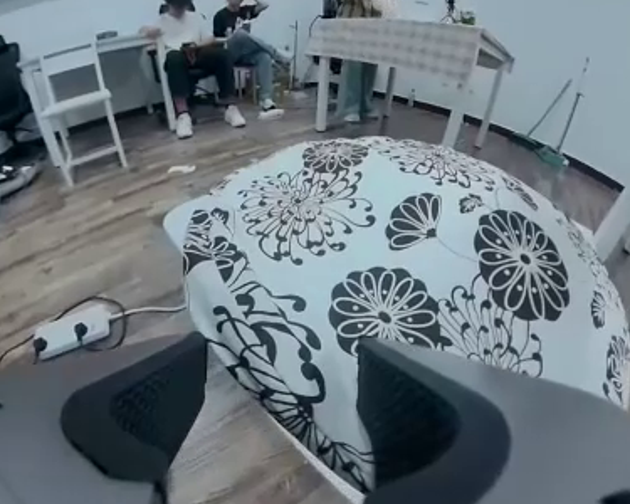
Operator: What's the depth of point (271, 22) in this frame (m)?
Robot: roughly 2.365 m
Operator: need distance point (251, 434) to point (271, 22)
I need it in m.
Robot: roughly 3.739 m
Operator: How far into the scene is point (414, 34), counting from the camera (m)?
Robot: roughly 0.949 m
